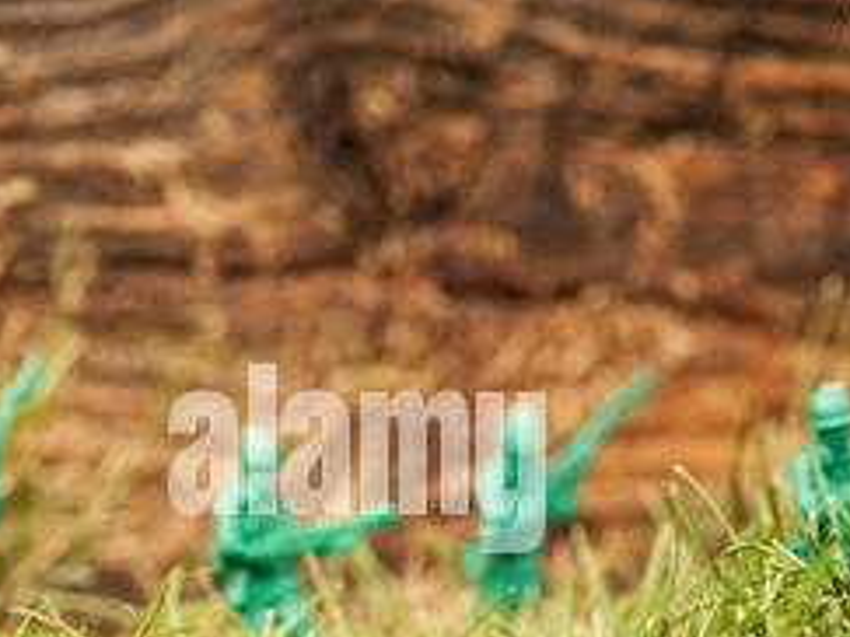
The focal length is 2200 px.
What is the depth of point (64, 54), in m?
0.52
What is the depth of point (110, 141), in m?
0.53
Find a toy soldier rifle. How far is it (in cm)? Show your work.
Location: (306, 540)
Endpoints: (215, 561), (397, 519)
Apparent size = √((397 − 215)² + (561 − 519)²) = 187 px
Physical size ≈ 3.6 cm
Depth = focal length × physical size ÷ apparent size = 2200 × 3.6 ÷ 187 = 42.4 cm
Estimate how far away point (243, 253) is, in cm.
53.0
